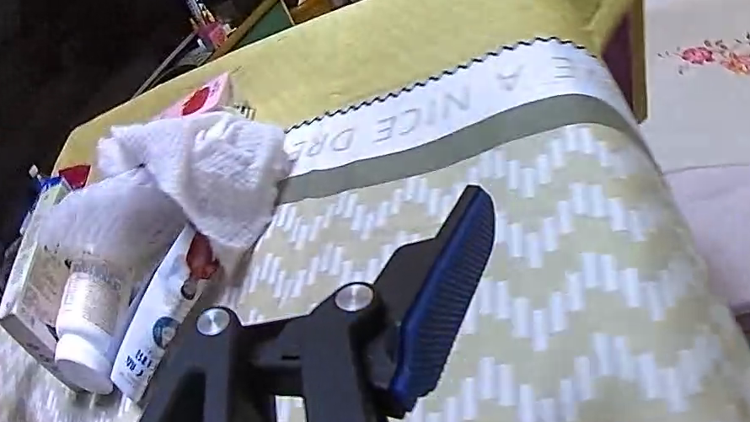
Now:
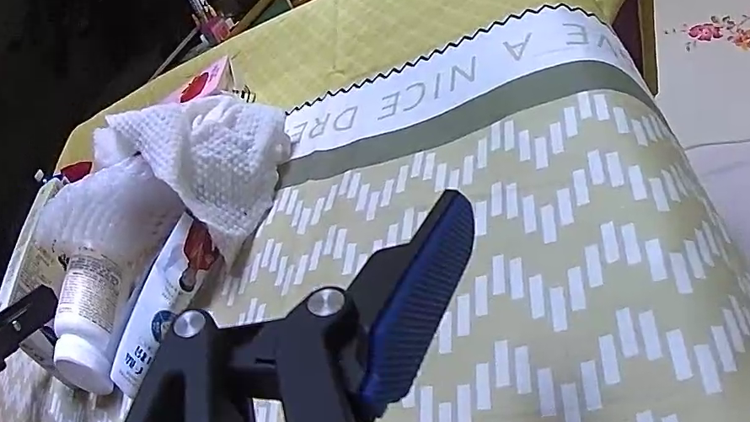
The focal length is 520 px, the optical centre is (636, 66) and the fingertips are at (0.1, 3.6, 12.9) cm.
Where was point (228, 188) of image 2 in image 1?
[229, 202]
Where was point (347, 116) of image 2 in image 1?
[345, 137]
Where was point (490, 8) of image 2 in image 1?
[483, 37]
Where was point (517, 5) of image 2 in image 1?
[510, 36]
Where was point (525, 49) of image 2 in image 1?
[516, 80]
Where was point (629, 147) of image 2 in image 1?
[611, 181]
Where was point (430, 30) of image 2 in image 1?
[425, 57]
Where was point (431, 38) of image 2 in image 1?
[427, 65]
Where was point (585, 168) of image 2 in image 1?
[569, 199]
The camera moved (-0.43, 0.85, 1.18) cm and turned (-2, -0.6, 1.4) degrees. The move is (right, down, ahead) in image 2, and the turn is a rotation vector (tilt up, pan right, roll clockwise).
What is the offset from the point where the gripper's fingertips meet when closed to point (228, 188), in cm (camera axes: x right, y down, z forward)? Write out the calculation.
Same point in image 1: (229, 202)
Lens distortion: too large to triangulate
Estimated depth ≈ 19.3 cm
Right of the camera ≈ -20.2 cm
Down from the camera ≈ 6.1 cm
From the fingertips = (right, down, depth) - fingertips = (-20.2, 6.1, 19.3) - (0.1, 3.6, 12.9) = (-20.3, 2.5, 6.4) cm
Between the fingers? no
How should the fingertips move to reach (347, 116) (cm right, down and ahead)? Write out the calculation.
Same point in image 1: (345, 137)
Lens distortion: too large to triangulate
Estimated depth ≈ 26.3 cm
Right of the camera ≈ -16.5 cm
Down from the camera ≈ 2.9 cm
From the fingertips = (right, down, depth) - fingertips = (-16.5, 2.9, 26.3) - (0.1, 3.6, 12.9) = (-16.6, -0.7, 13.4) cm
Between the fingers? no
